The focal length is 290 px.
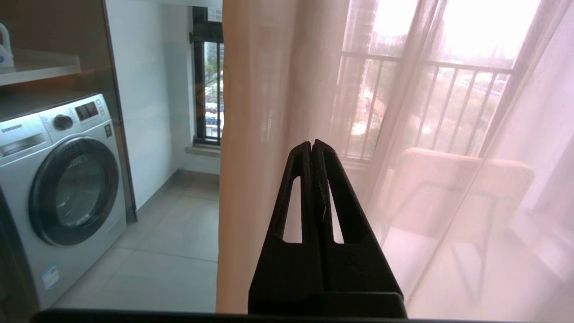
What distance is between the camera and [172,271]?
1415 millimetres

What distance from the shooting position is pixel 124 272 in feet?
4.521

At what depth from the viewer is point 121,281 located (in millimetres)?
1333

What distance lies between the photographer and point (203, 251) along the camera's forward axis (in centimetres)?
154.1
